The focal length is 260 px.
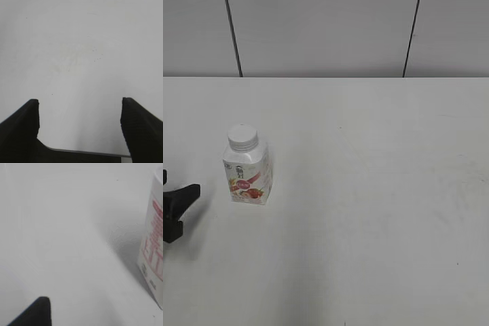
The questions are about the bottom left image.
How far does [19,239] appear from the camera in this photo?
239 millimetres

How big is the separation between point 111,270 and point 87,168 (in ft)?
0.57

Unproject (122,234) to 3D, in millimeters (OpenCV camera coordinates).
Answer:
(39, -10, 239)

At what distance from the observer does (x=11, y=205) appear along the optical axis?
0.28 m

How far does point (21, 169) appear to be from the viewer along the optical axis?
33.2 centimetres

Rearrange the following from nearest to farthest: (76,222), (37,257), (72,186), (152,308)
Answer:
(152,308) → (37,257) → (76,222) → (72,186)

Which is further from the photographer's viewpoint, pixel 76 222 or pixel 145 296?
pixel 76 222

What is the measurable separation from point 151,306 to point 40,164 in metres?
0.24

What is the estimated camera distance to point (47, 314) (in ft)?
0.37

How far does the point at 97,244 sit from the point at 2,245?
0.272 feet

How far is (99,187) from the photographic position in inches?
11.75

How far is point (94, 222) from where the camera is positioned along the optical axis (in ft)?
0.83

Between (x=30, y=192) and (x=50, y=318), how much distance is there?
0.20 m

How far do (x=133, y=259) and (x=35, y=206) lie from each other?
122mm

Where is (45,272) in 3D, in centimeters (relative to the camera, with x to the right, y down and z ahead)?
(-2.9, 2.2, 21.0)

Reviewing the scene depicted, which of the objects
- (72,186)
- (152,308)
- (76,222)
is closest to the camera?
(152,308)

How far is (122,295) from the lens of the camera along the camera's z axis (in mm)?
190

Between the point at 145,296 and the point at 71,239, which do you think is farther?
the point at 71,239

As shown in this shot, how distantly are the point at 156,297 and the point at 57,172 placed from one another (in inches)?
8.31

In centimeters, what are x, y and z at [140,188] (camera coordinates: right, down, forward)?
(6.9, -6.6, 29.5)

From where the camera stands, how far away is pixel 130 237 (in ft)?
0.77

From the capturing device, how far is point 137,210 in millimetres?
264

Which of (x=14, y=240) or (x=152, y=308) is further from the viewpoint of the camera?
(x=14, y=240)
